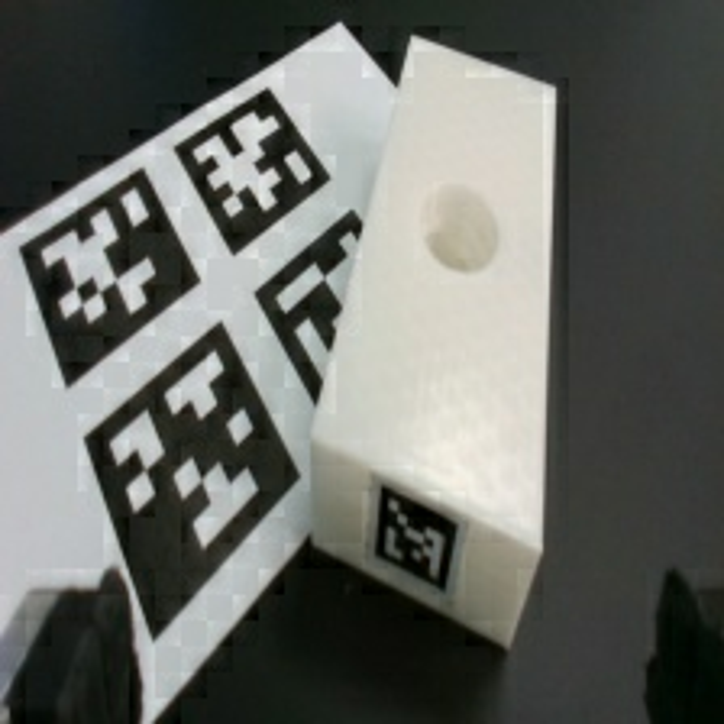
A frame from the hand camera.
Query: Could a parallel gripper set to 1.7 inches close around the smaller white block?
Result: Nope.
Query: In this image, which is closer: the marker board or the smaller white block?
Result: The smaller white block.
